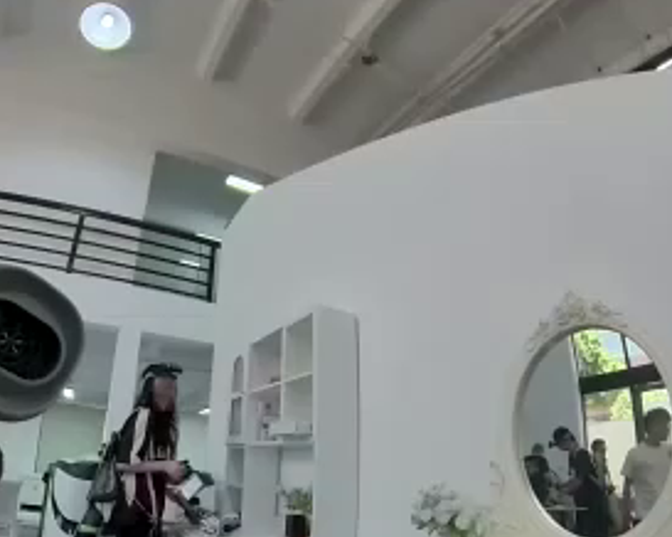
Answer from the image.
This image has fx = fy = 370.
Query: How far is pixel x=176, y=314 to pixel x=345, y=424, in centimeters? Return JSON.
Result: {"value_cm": 244.0}
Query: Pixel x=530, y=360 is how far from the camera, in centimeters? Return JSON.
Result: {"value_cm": 113.5}
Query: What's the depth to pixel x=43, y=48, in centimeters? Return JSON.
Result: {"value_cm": 394.3}
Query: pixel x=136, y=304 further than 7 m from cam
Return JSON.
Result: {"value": false}
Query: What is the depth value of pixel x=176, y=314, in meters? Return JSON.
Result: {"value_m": 3.418}
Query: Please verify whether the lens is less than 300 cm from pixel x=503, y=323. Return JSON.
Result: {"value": true}
